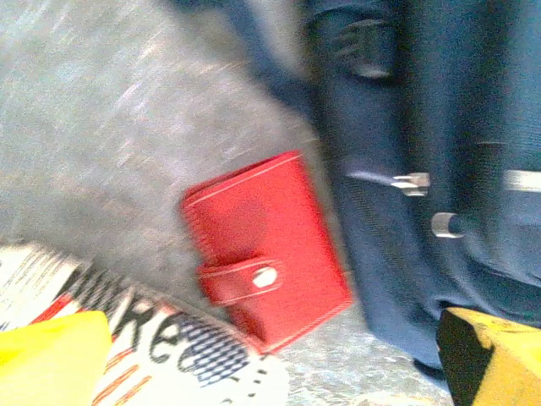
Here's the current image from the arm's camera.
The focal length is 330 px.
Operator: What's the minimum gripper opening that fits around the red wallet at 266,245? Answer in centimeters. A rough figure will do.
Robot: 8 cm
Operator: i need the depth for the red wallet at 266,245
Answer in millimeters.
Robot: 190 mm
